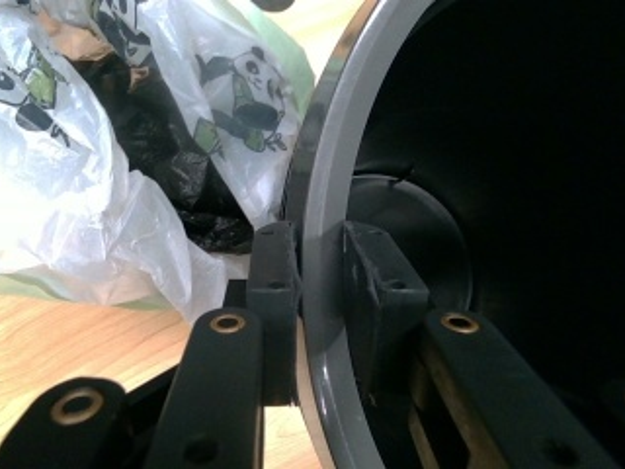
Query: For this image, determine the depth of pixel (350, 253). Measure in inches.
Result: About 3.8 in
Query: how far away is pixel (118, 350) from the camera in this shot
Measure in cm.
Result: About 34.5 cm
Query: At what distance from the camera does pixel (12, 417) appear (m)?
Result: About 0.322 m
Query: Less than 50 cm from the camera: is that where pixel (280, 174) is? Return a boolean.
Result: True
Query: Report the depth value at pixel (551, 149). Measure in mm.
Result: About 242 mm
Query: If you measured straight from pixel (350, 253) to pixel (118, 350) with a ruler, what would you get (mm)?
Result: About 317 mm
